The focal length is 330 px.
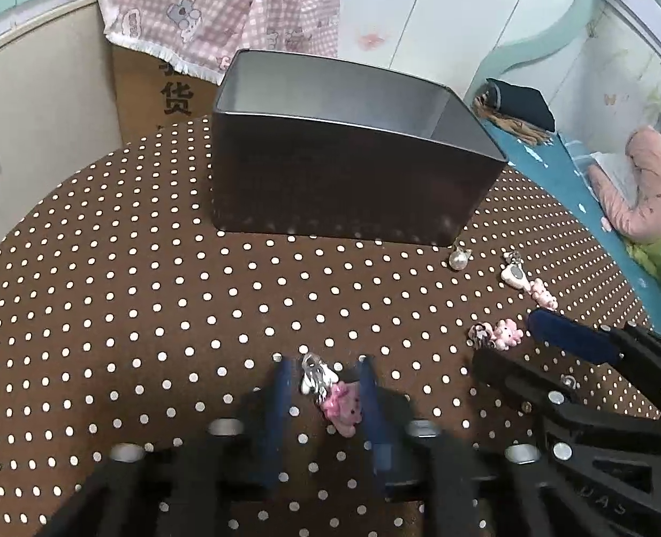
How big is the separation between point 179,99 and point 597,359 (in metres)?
0.973

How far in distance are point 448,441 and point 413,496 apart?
1.6 cm

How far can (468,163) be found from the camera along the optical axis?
0.470ft

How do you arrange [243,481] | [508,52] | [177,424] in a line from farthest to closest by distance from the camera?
[508,52] → [177,424] → [243,481]

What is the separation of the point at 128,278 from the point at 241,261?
5.7 centimetres

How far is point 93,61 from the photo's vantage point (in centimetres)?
56.8

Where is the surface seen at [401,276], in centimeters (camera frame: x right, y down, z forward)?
(3.8, 0.4, 17.4)

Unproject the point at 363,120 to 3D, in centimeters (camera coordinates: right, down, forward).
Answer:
(2.4, -10.5, 21.9)

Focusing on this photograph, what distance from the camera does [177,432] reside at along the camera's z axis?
0.104m

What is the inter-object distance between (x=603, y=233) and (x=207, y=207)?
1311 mm

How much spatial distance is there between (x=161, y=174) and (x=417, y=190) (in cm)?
15.1

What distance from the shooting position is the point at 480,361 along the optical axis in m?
0.139

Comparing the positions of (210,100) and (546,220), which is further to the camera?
(210,100)

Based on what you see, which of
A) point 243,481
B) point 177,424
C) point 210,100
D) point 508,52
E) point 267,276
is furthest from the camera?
point 508,52

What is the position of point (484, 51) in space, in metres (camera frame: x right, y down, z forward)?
(0.680, -0.973, 1.124)

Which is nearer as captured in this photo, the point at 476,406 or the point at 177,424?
the point at 177,424

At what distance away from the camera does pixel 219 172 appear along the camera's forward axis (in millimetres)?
136

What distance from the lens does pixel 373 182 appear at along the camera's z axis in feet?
0.492

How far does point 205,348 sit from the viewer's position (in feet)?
0.416

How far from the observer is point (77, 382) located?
102mm

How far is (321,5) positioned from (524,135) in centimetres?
92.2

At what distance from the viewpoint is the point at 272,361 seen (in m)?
0.131

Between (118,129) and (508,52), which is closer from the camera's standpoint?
(118,129)
